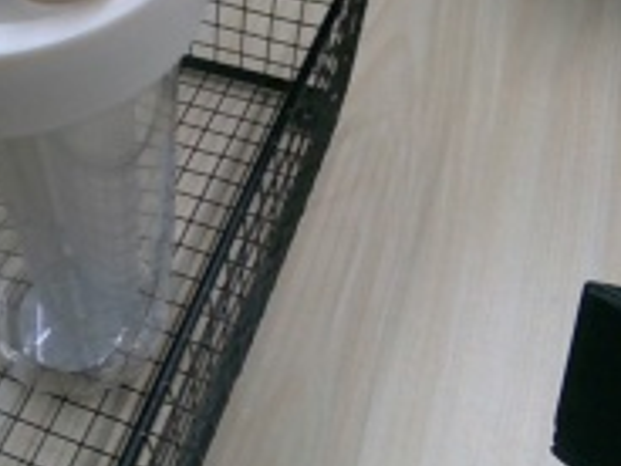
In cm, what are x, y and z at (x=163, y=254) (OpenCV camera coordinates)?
(-4.5, 0.7, 22.2)

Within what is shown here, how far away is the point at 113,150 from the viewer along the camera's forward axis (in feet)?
0.510

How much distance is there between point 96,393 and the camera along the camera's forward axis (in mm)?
259

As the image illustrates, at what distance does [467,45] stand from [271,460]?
9.39 inches

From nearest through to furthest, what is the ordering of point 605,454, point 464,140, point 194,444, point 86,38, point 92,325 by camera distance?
1. point 605,454
2. point 86,38
3. point 92,325
4. point 194,444
5. point 464,140

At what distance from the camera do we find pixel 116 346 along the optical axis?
235mm

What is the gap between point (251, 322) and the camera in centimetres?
28.1

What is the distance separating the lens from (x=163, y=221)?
0.675 feet

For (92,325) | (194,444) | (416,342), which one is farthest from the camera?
(416,342)

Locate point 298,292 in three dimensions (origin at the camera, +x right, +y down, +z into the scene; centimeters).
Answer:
(-0.6, 2.4, 30.2)

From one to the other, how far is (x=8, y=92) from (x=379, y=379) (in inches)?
7.85

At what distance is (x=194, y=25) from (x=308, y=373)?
169 mm

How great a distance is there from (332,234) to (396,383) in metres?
0.070

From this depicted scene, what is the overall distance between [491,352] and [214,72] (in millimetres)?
184

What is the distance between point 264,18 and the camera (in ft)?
1.298

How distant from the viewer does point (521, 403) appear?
287 mm

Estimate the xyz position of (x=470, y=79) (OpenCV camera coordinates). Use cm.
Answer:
(7.5, -7.4, 38.1)

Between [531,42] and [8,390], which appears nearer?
[8,390]

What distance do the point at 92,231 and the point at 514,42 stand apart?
0.287 meters

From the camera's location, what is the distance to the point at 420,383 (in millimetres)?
286

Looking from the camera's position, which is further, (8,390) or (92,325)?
(8,390)

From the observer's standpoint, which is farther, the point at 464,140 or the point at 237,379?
the point at 464,140

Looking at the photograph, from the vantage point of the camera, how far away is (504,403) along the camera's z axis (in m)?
0.286
